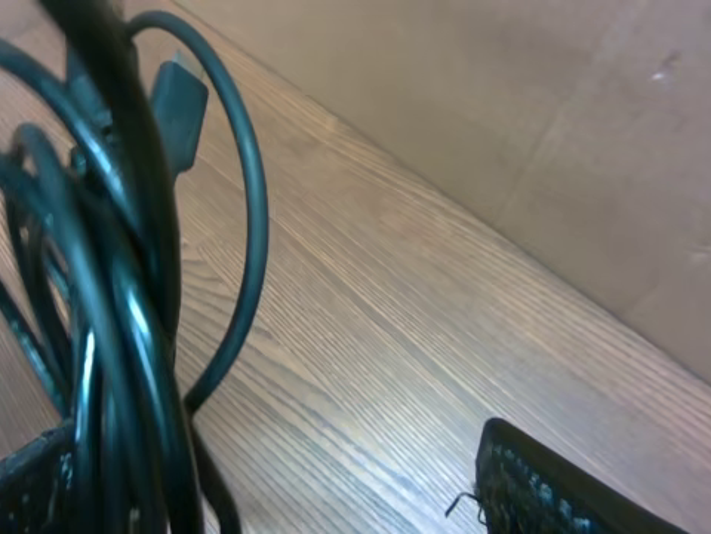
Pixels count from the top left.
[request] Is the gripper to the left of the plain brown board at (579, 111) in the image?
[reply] yes
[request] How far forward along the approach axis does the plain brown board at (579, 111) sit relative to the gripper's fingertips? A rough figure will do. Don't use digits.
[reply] thirty-one centimetres
